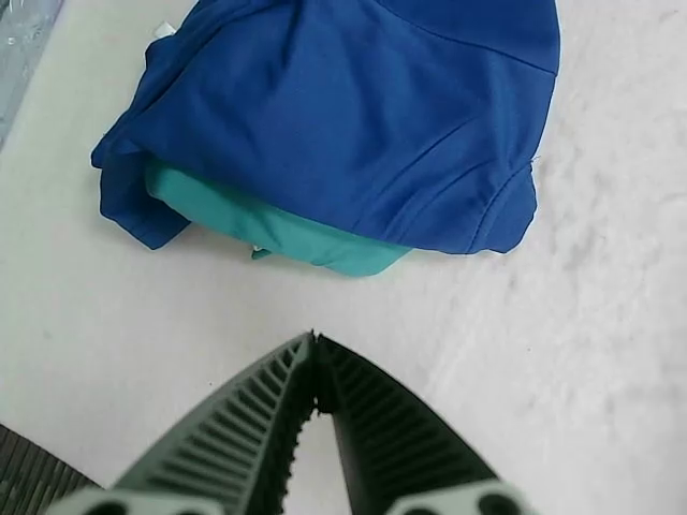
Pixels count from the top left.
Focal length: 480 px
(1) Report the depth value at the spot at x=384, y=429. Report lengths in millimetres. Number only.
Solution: 93
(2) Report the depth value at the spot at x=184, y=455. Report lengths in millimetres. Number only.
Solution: 84
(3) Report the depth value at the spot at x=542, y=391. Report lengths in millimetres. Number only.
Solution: 267
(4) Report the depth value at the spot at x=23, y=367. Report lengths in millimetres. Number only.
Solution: 339
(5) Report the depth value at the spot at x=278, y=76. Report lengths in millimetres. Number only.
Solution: 245
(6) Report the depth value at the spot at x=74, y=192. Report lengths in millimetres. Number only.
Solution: 345
